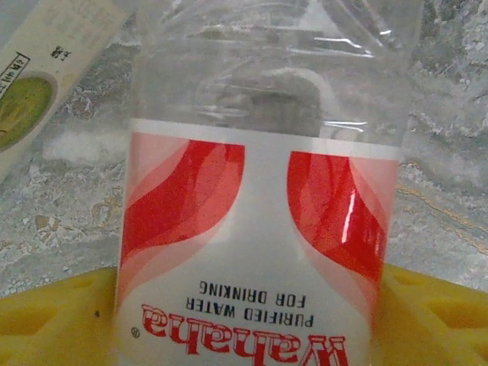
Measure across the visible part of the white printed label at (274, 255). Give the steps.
Physical span ≈ 5.4 cm
Edges: (122, 240), (382, 266)
Apparent span = √((382 − 122)² + (266 − 240)²) = 261 px
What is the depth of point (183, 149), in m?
0.066
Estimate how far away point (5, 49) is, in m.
0.078
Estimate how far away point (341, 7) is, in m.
0.118
